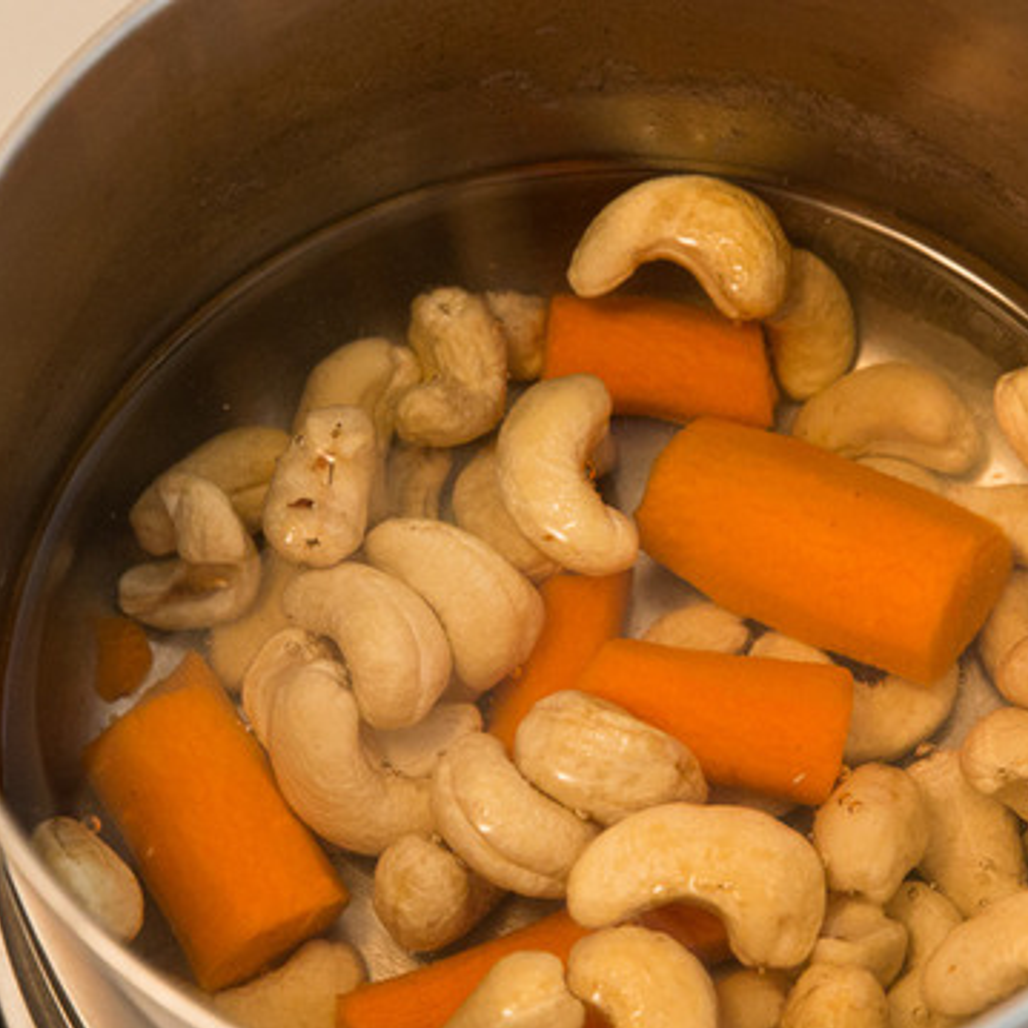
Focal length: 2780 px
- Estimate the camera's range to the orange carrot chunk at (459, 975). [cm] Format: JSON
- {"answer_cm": 32.8}
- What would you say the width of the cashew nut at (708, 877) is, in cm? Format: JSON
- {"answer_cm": 1.7}
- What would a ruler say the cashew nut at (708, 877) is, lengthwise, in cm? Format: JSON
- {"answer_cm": 2.8}
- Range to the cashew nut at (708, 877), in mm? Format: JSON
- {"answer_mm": 313}
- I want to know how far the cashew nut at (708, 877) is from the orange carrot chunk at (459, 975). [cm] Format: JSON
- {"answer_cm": 3.5}
